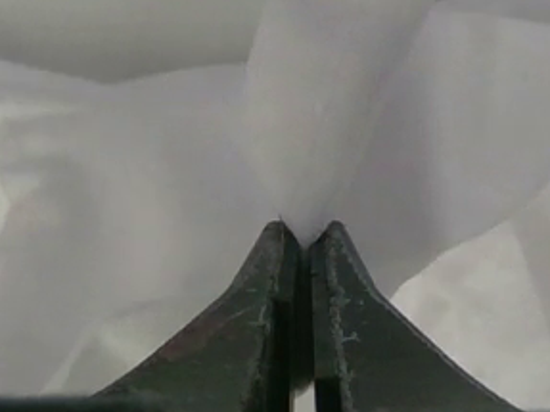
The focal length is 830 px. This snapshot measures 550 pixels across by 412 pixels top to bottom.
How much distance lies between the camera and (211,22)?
0.269 metres

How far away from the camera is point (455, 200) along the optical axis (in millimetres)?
258

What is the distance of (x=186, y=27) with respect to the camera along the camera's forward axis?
27.1 centimetres

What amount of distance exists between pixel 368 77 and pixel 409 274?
2.50 inches

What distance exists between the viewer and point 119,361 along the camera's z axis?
29.2cm

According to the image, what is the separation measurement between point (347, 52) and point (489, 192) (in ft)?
0.205

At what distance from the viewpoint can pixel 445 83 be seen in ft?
0.829

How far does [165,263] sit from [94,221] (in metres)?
0.028

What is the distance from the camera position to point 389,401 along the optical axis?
7.5cm

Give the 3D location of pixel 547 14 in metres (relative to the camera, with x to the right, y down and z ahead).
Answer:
(0.084, -0.059, 0.244)

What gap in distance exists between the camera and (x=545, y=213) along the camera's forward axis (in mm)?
255

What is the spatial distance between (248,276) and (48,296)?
0.639ft

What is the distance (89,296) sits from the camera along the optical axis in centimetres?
29.2

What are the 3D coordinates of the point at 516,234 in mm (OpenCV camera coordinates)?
(76, 9, 258)

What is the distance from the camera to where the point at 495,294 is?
261 millimetres

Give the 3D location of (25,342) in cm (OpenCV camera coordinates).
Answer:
(-8.5, 4.6, 29.9)

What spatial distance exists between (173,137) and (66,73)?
0.043 meters

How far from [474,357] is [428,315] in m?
0.020
